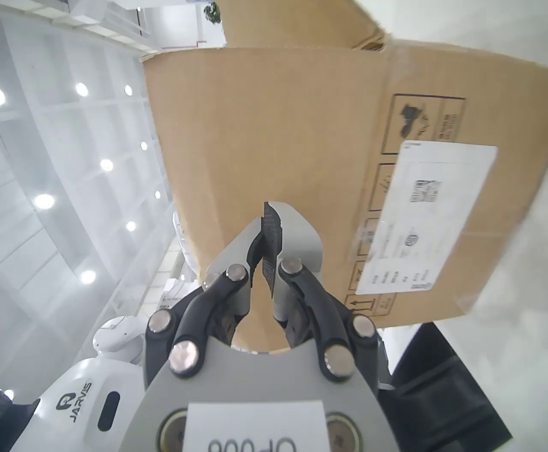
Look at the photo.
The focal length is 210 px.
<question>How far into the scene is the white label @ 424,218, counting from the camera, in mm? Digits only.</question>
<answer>148</answer>
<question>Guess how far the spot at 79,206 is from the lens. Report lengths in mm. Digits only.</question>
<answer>3710</answer>
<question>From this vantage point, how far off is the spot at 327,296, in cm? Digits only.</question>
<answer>7.4</answer>
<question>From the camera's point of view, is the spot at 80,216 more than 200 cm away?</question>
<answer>Yes.</answer>
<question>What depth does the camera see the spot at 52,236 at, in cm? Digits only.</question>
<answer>320.5</answer>
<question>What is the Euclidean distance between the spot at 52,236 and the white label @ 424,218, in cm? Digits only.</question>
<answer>478.2</answer>
